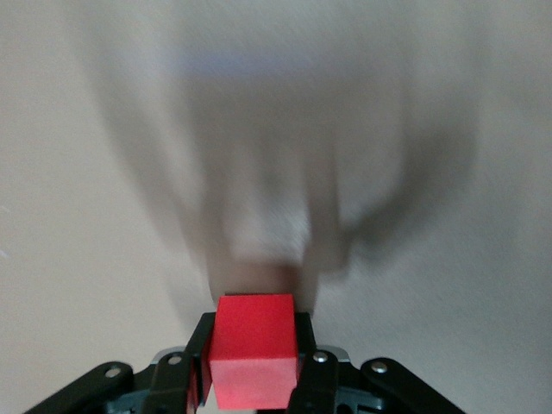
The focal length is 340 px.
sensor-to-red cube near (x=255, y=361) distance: 12.7 cm
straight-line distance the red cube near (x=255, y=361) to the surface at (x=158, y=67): 11.5 cm
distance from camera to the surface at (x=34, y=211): 15.5 cm
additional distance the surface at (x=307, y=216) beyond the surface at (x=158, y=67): 2.0 cm
